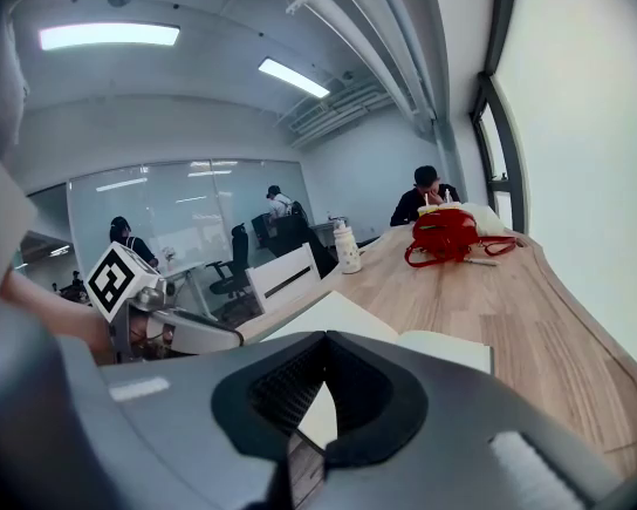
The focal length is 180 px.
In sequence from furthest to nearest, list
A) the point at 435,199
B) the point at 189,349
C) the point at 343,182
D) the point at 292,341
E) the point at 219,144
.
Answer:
1. the point at 343,182
2. the point at 219,144
3. the point at 435,199
4. the point at 189,349
5. the point at 292,341

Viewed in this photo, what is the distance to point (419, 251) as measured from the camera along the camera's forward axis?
639 millimetres

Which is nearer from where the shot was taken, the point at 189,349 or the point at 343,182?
the point at 189,349

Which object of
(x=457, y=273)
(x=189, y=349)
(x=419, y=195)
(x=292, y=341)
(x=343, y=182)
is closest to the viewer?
(x=292, y=341)

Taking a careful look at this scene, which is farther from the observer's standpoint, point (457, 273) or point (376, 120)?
point (376, 120)

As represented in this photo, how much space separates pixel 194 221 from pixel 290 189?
7.273 feet

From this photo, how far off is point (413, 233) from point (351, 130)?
12.227 ft

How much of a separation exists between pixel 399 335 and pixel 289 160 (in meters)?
4.324

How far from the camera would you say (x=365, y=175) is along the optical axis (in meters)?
3.407

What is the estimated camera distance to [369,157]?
322.8 cm

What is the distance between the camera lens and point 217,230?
103.58 inches

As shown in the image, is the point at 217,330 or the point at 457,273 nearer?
the point at 217,330

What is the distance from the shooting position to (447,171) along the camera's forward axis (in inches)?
83.11

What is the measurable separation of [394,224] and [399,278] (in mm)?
1165

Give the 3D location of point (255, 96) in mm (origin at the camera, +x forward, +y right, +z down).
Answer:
(2439, -1182, -2858)

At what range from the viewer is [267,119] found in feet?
10.594

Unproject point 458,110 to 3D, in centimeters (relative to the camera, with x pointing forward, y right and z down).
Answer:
(122.0, 149.8, -152.9)

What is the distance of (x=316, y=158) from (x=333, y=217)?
1506mm

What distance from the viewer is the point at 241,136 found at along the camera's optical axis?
9.292 ft

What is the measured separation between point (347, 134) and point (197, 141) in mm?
2937

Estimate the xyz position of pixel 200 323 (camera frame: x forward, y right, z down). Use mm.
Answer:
(176, -133, 78)

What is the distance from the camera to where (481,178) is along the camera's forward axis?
147.7 centimetres

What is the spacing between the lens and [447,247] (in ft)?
1.501
